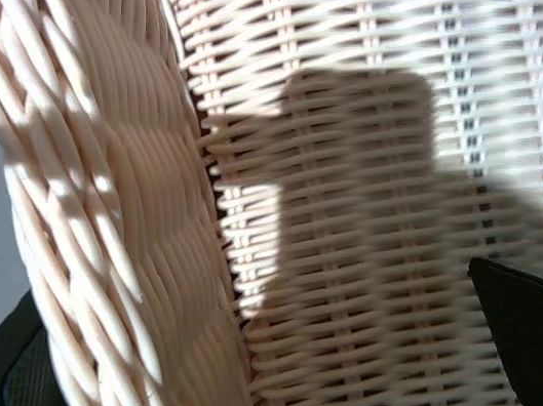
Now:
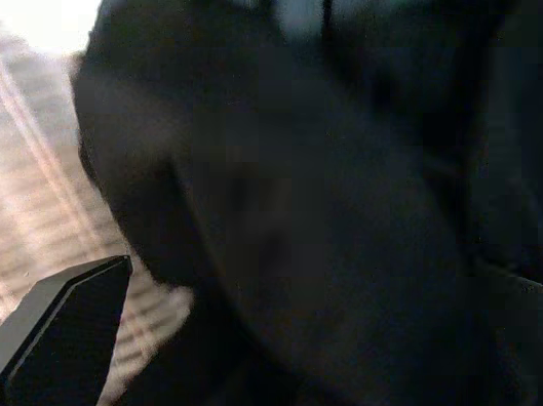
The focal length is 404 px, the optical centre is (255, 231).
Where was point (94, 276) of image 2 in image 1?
on the gripper
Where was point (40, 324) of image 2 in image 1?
on the gripper
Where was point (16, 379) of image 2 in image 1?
on the gripper
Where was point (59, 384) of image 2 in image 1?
on the gripper
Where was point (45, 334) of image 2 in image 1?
on the gripper
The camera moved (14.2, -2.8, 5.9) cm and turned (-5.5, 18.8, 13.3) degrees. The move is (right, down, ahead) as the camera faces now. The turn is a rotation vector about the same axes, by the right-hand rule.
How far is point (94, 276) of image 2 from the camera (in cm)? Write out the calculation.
Same point in image 1: it moves with the camera, so can't triangulate
Depth ≈ 9.4 cm
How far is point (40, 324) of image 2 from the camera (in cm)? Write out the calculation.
Same point in image 1: it moves with the camera, so can't triangulate
Depth ≈ 7.7 cm
